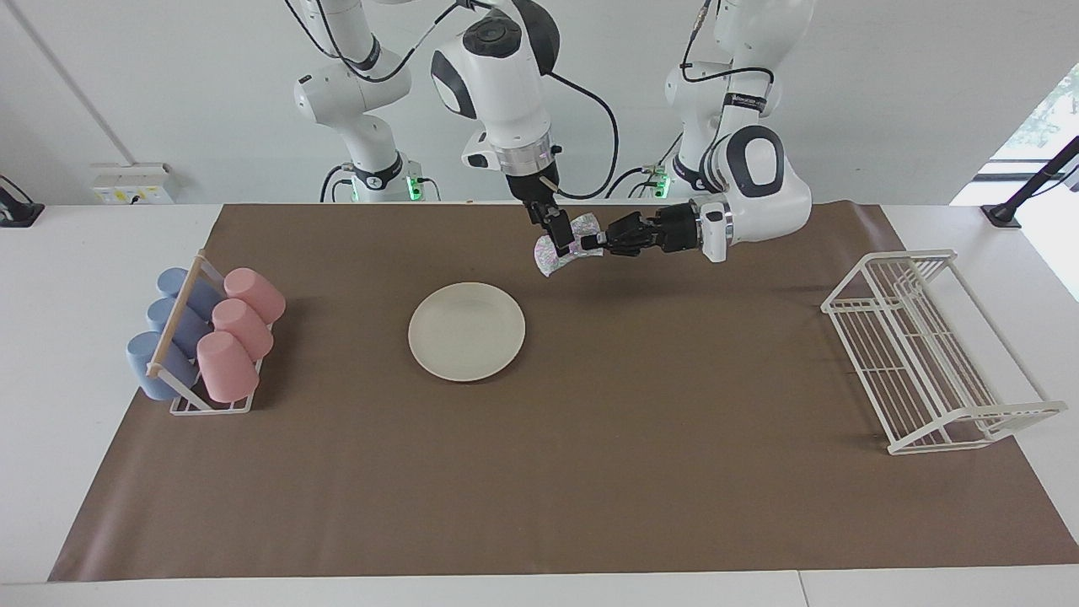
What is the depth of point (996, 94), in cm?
176.7
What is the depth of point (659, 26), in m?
1.533
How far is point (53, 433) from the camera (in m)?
0.896
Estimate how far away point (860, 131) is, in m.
1.866
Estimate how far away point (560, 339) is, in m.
1.029
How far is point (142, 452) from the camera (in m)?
0.878
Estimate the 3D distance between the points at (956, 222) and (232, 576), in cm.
165.8
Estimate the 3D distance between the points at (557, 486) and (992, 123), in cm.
211.2
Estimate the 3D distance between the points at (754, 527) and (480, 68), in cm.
78.3
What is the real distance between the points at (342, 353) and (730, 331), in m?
0.767
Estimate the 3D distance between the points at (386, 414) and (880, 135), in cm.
197.9
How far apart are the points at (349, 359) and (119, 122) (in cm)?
144.1
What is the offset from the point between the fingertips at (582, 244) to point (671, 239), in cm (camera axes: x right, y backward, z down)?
13.6, 3.7, -0.5
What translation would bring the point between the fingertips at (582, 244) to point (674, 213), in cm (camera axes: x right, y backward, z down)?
14.1, 3.7, -4.4
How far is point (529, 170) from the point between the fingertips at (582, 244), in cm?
19.2
